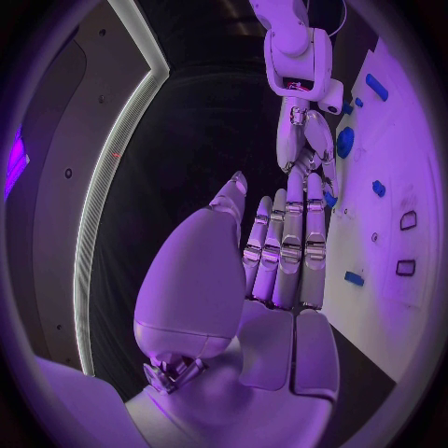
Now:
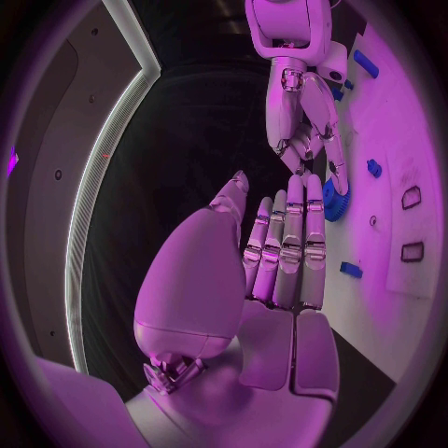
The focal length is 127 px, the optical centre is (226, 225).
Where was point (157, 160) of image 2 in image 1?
[166, 160]
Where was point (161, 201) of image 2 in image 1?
[171, 201]
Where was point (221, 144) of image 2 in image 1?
[230, 146]
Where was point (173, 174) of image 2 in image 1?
[182, 174]
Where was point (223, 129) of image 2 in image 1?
[232, 131]
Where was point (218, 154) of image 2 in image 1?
[228, 156]
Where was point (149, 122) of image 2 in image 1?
[158, 122]
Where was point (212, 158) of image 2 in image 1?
[221, 160]
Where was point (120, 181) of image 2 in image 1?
[130, 180]
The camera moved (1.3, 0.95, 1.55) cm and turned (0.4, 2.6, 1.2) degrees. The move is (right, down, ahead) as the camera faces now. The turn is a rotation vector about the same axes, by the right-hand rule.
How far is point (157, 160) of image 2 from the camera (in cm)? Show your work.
In image 1: (166, 160)
Lens distortion: too large to triangulate
Depth ≈ 69.2 cm
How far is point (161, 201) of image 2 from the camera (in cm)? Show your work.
In image 1: (171, 201)
Lens distortion: too large to triangulate
Depth ≈ 62.7 cm
